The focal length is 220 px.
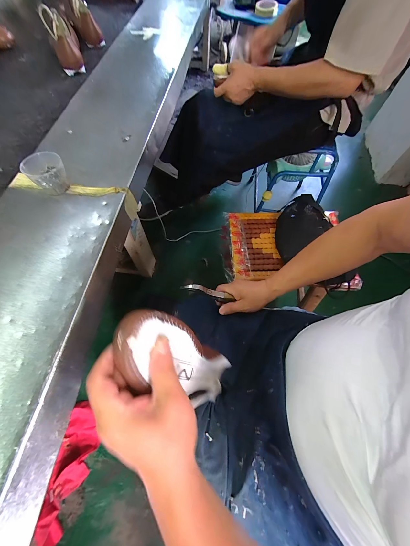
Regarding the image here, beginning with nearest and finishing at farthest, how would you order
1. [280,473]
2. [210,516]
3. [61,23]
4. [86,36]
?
[210,516]
[280,473]
[61,23]
[86,36]

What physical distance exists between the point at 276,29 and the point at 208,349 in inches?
36.21

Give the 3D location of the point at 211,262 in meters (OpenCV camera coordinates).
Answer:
(0.035, -0.055, 1.094)

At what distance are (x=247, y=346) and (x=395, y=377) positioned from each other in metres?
0.240

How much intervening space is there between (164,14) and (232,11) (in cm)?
29.6

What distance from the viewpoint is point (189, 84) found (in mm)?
1739

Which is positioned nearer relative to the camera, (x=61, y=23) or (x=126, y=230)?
(x=126, y=230)

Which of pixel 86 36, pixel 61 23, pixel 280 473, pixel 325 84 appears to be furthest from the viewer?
pixel 86 36

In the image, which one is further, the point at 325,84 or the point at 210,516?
the point at 325,84

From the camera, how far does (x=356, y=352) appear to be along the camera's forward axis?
26.6cm

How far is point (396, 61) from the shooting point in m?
0.540

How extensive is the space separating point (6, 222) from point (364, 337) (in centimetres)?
58.0

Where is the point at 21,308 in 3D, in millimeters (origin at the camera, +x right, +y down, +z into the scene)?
(-269, 51, 317)

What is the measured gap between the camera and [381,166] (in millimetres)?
1234

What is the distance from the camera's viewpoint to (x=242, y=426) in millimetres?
385

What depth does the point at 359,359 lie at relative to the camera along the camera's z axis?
25.9 cm

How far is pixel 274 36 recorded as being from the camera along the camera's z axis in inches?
26.64

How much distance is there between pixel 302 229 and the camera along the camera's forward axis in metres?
0.631

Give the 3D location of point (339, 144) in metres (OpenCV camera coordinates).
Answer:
(0.767, -0.738, 1.240)

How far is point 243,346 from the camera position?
1.430 feet

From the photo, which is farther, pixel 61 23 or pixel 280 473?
pixel 61 23

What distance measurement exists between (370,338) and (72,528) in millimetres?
1027

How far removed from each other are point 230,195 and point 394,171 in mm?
880
